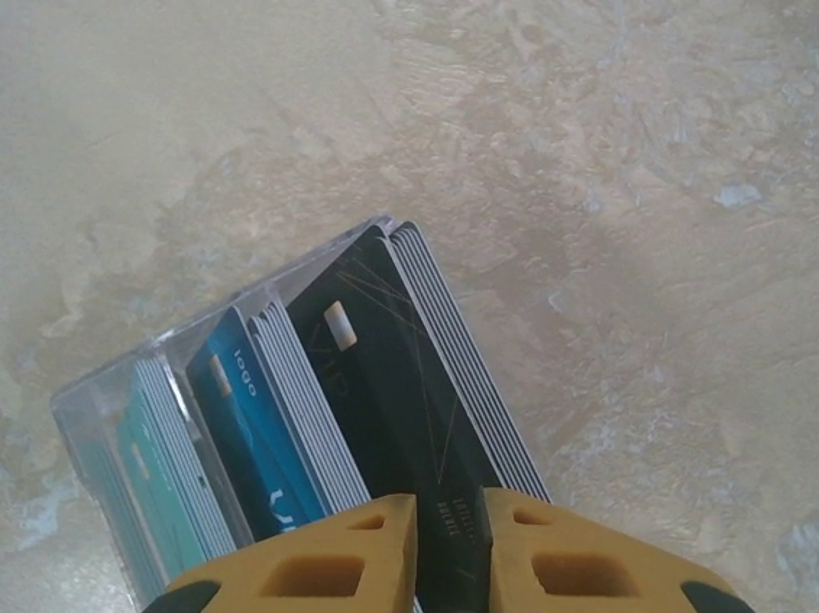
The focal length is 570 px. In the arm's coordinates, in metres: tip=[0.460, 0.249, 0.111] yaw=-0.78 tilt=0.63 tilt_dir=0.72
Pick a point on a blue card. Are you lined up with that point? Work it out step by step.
Blue card: at (268, 474)
Spot straight below the gripper: (446, 497)
Offset right in the picture ≈ -0.041 m
Offset up in the picture ≈ 0.003 m
Picture right, in the arm's axes = (cos(yaw), sin(yaw)) = (cos(-0.78), sin(-0.78)) = (0.711, -0.703)
Picture up, in the arm's axes = (-sin(yaw), cos(yaw)) = (0.703, 0.711)
Move = offset right · picture right + offset up · picture up = -0.041 · (0.711, -0.703) + 0.003 · (0.703, 0.711) = (-0.027, 0.031) m
Goal = tip + move = (0.460, 0.249) + (-0.027, 0.031) = (0.433, 0.280) m
Length of the move = √((-0.027)² + 0.031²) = 0.041 m
Lined up (within 0.02 m)? 0.041 ≥ 0.02, so no
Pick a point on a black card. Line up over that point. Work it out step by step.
Black card: at (402, 419)
Spot straight below the gripper: (446, 497)
Offset right in the picture ≈ -0.009 m
Offset up in the picture ≈ 0.016 m
Picture right, in the arm's axes = (cos(yaw), sin(yaw)) = (cos(-0.78), sin(-0.78)) = (0.711, -0.703)
Picture up, in the arm's axes = (-sin(yaw), cos(yaw)) = (0.703, 0.711)
Move = offset right · picture right + offset up · picture up = -0.009 · (0.711, -0.703) + 0.016 · (0.703, 0.711) = (0.005, 0.018) m
Goal = tip + move = (0.460, 0.249) + (0.005, 0.018) = (0.465, 0.267) m
Length of the move = √(0.005² + 0.018²) = 0.019 m
Lined up before moving (within 0.02 m)? 0.019 < 0.02, so yes
